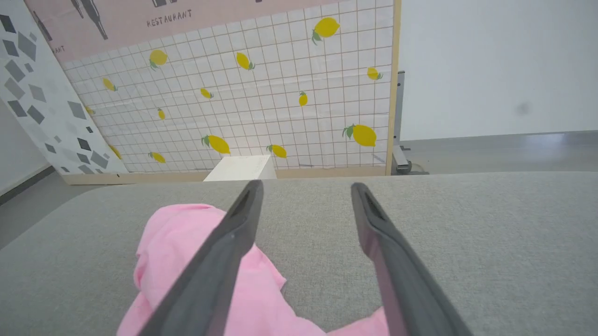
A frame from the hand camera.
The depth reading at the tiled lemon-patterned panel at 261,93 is 32.1 in.
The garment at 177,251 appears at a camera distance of 8.3 in.
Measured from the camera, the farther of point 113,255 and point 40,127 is point 40,127.
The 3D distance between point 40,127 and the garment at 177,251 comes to 59.0 in.
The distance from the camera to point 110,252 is 12.1 in.
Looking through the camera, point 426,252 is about 9.2 in away.
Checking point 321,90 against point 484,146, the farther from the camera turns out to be point 484,146.
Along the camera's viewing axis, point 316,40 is 27.3 in out.
